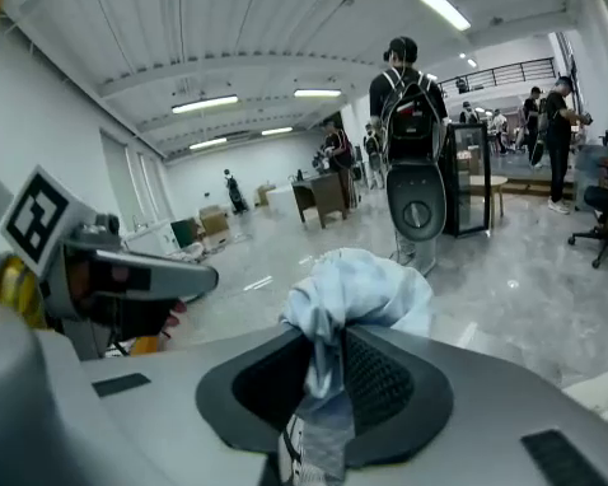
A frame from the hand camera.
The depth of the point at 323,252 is 204 cm.
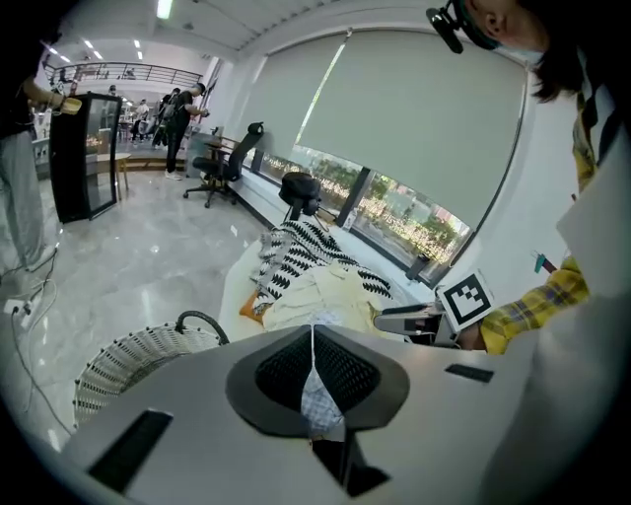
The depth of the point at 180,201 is 132 cm.
